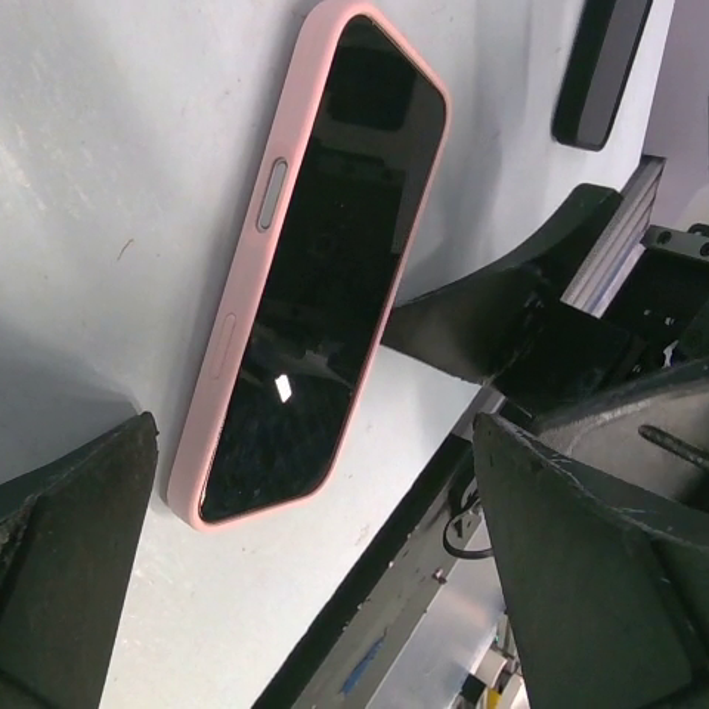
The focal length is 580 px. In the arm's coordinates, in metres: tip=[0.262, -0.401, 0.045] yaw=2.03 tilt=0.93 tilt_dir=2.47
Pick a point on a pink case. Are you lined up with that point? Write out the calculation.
Pink case: at (321, 30)
Where the gripper would land if it went straight down: (248, 396)
Error right in the picture ~ 0.034 m
Error up in the picture ~ 0.089 m
Picture right, in the arm's axes = (cos(yaw), sin(yaw)) = (cos(2.03), sin(2.03)) = (-0.443, 0.896)
Picture up, in the arm's axes = (-sin(yaw), cos(yaw)) = (-0.896, -0.443)
Move = error right * picture right + error up * picture up = 0.034 * (-0.443, 0.896) + 0.089 * (-0.896, -0.443) = (-0.095, -0.009) m
Goal = tip + move = (0.262, -0.401) + (-0.095, -0.009) = (0.167, -0.410) m
Distance to move = sqrt((-0.095)**2 + (-0.009)**2) = 0.095 m
Lined up (within 0.02 m)? 0.095 >= 0.02, so no
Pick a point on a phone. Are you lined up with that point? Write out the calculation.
Phone: at (361, 121)
Where the gripper would land if it went straight down: (248, 396)
Error right in the picture ~ 0.046 m
Error up in the picture ~ 0.066 m
Picture right, in the arm's axes = (cos(yaw), sin(yaw)) = (cos(2.03), sin(2.03)) = (-0.443, 0.896)
Picture up, in the arm's axes = (-sin(yaw), cos(yaw)) = (-0.896, -0.443)
Move = error right * picture right + error up * picture up = 0.046 * (-0.443, 0.896) + 0.066 * (-0.896, -0.443) = (-0.080, 0.012) m
Goal = tip + move = (0.262, -0.401) + (-0.080, 0.012) = (0.182, -0.389) m
Distance to move = sqrt((-0.080)**2 + 0.012**2) = 0.081 m
Lined up (within 0.02 m)? 0.081 >= 0.02, so no
